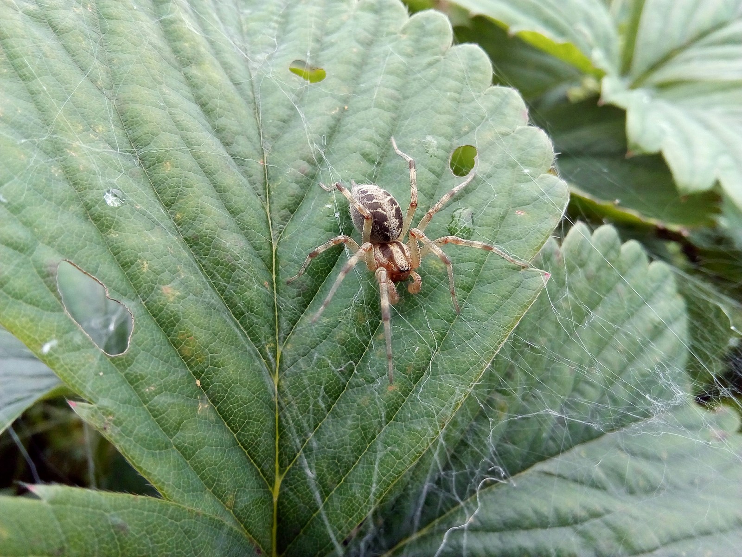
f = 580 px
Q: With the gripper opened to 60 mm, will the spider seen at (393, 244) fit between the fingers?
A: Yes.
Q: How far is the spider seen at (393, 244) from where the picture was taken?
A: Measured from the camera, the spider seen at (393, 244) is 7.5 cm away.
